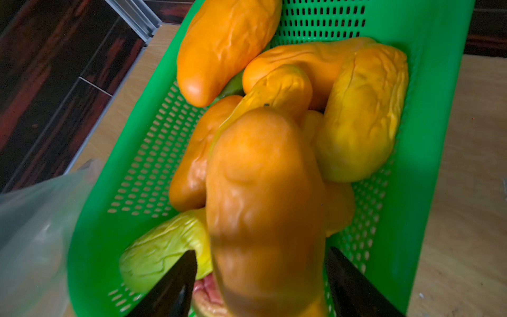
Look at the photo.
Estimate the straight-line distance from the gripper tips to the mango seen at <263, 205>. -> roughly 31 millimeters
